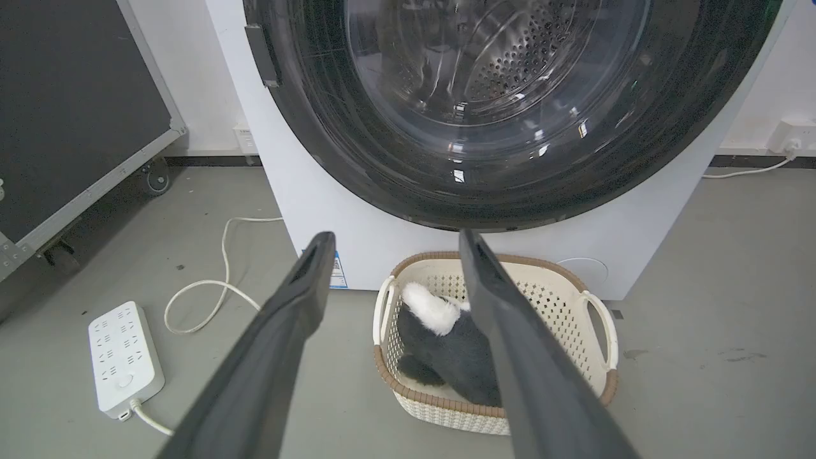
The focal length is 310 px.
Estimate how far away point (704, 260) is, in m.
0.653
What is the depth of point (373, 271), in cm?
57.3
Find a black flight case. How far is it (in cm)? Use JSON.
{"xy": [63, 127], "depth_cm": 68.0}
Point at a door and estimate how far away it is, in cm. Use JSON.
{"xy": [357, 147], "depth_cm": 37.8}
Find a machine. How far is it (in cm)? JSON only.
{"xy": [305, 211], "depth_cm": 49.4}
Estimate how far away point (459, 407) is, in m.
0.337
